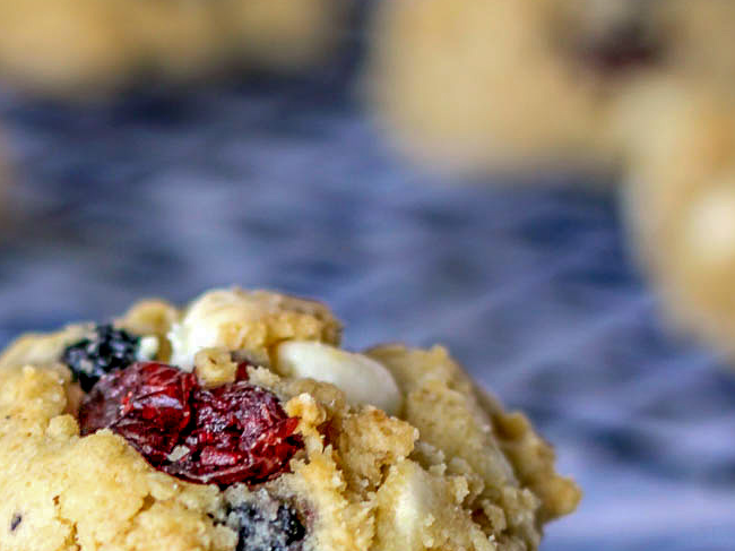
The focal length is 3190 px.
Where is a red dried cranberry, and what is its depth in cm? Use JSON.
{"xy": [195, 424], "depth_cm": 23.4}
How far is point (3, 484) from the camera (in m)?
0.236
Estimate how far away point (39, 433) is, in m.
0.238
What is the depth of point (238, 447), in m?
0.231
